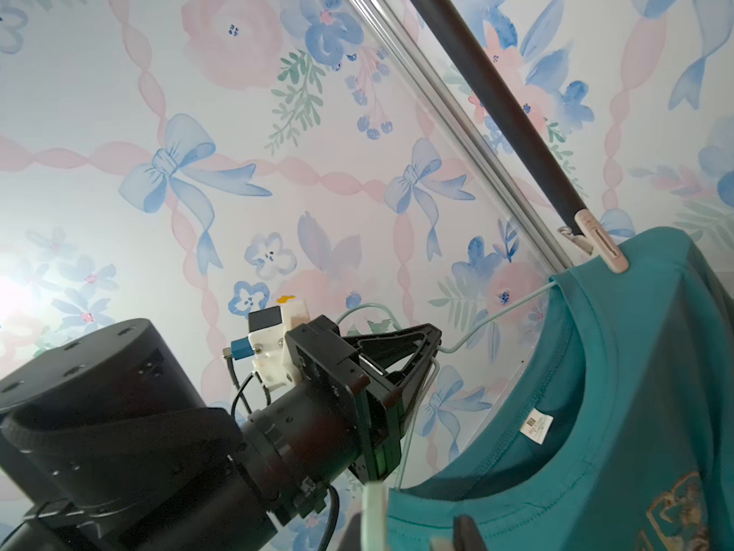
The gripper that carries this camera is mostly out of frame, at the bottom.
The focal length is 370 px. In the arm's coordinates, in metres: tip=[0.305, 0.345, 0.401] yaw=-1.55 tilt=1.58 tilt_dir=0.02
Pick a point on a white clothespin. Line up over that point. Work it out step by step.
White clothespin: pixel (595, 242)
Going straight down, the gripper lands at: (424, 536)
Gap right in the picture ≈ 0.113 m
Gap up in the picture ≈ 0.231 m
Picture right, in the arm's axes = (cos(yaw), sin(yaw)) = (cos(-1.55), sin(-1.55)) = (0.021, -1.000)
Picture up, in the arm's axes = (-sin(yaw), cos(yaw)) = (1.000, 0.021)
Move = gap right * picture right + gap up * picture up = 0.113 * (0.021, -1.000) + 0.231 * (1.000, 0.021) = (0.233, -0.108) m
Target = tip + move = (0.305, 0.345) + (0.233, -0.108) = (0.538, 0.237) m
Distance to move = sqrt(0.233^2 + (-0.108)^2) = 0.257 m
Already lined up (within 0.02 m)? 0.257 >= 0.02, so no
